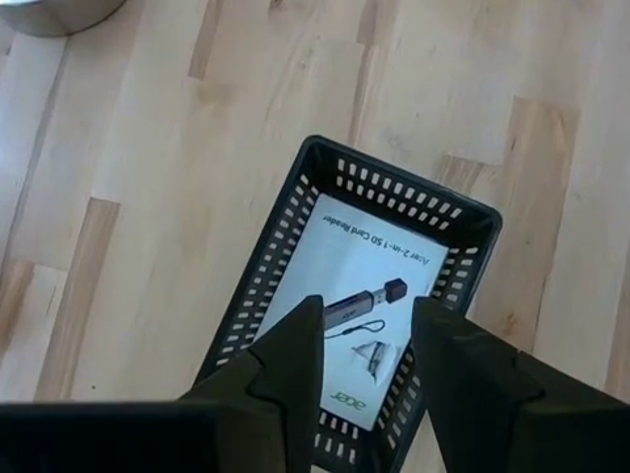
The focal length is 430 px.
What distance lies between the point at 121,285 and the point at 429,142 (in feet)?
0.731

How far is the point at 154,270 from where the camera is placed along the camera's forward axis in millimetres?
282

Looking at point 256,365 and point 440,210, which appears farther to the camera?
point 440,210

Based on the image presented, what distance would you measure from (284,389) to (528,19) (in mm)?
309

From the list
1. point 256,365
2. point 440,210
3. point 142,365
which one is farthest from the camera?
point 142,365

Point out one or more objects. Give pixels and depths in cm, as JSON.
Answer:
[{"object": "white packet", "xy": [364, 319], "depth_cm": 24.5}]

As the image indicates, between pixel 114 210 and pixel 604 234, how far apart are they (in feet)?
1.041

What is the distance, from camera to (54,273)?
0.288m

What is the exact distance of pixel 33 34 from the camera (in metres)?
0.306

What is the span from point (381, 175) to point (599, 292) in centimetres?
15.9

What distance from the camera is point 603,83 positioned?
26.7 cm

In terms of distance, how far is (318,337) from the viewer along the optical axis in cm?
8.4

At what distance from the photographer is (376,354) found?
0.795ft

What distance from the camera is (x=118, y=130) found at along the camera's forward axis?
0.295m

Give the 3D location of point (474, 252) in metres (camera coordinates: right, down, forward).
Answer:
(0.083, 0.009, 0.219)

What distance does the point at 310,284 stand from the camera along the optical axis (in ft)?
0.823

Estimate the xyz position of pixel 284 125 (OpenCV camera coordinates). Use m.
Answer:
(-0.020, -0.074, 0.285)

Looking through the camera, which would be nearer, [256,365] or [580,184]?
[256,365]
